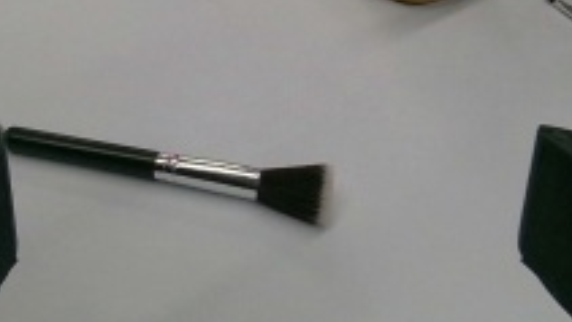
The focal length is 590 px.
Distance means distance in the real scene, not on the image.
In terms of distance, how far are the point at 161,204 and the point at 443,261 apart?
11.8 centimetres

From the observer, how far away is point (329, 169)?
252 mm

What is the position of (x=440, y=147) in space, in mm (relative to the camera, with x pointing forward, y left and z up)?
(295, -73, 7)

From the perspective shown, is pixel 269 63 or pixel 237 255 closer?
pixel 237 255

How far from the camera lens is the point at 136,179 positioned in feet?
0.846

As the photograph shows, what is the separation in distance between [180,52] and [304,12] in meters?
0.086

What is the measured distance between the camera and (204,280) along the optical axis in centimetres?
22.9

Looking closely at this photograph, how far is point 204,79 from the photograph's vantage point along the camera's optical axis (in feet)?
1.012

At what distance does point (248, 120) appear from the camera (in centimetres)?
29.2

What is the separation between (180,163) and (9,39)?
0.144 m

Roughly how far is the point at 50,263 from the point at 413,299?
0.462ft

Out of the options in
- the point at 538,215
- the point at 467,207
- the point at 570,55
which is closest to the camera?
the point at 538,215

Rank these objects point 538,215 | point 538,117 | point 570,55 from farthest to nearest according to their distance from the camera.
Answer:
point 570,55 > point 538,117 > point 538,215

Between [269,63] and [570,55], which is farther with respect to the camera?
[570,55]

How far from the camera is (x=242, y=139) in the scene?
0.283 meters

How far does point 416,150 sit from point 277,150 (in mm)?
66

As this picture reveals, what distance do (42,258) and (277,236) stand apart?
0.095 metres

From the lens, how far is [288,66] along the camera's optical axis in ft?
1.064

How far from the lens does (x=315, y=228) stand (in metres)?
0.252

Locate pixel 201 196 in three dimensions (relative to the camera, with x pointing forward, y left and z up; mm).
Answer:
(256, 37, -15)

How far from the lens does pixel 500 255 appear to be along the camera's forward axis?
0.255 meters

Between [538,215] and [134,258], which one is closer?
[538,215]

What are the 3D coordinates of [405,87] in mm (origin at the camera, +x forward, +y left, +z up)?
(323, -62, 40)
